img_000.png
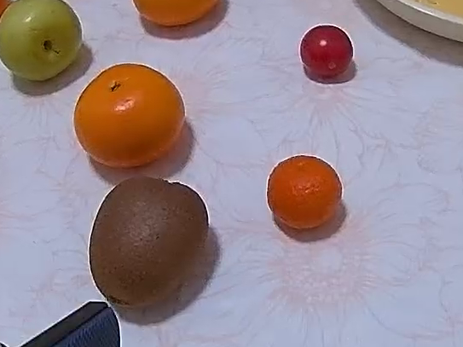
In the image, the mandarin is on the left.
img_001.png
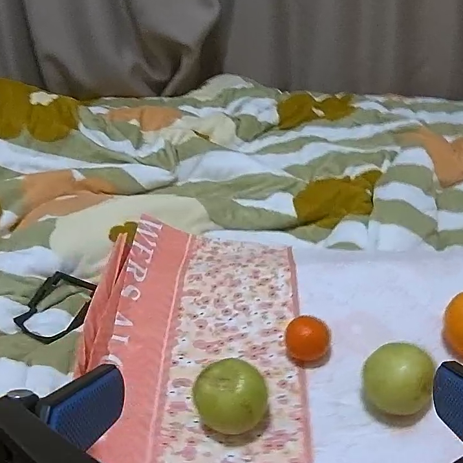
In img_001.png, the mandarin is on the right.
